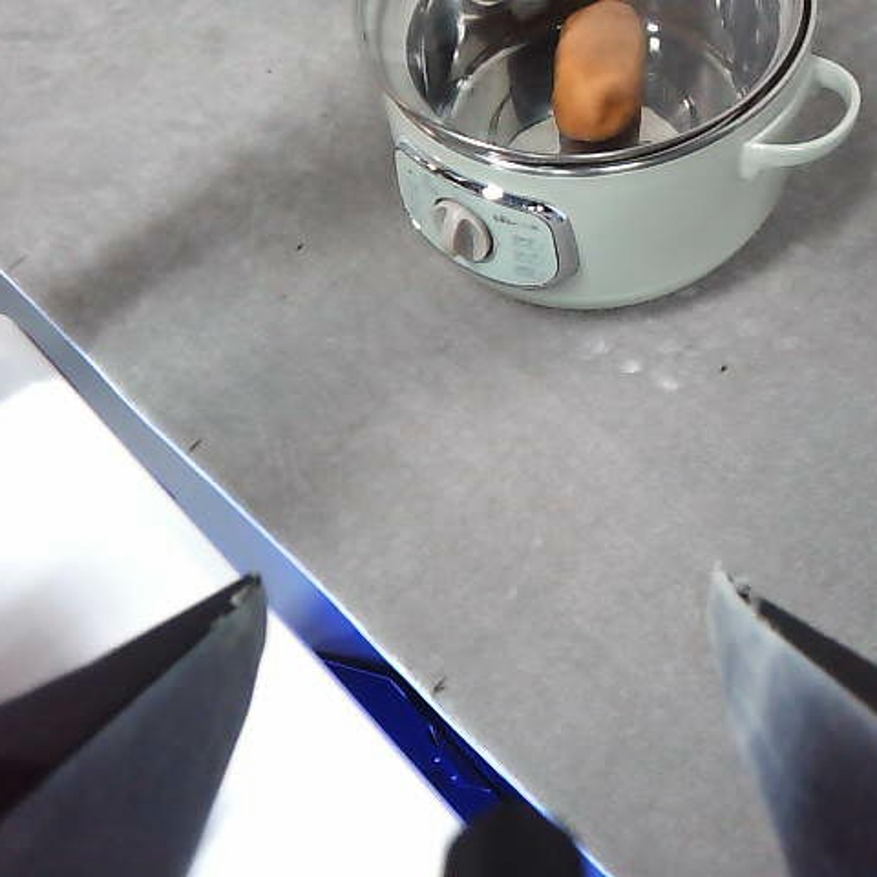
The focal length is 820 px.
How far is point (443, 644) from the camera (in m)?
0.44
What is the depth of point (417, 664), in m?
0.44
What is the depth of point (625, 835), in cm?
39.3
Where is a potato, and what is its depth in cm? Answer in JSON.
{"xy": [602, 70], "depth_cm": 47.1}
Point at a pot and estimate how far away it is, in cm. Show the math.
Location: (634, 240)
Edge pixels: (393, 155), (828, 155)
Size in pixels = 828 − 393 = 435 px
Physical size ≈ 23.0 cm
Distance from the camera = focal length × physical size ÷ size in pixels = 820 × 23.0 ÷ 435 = 43.4 cm
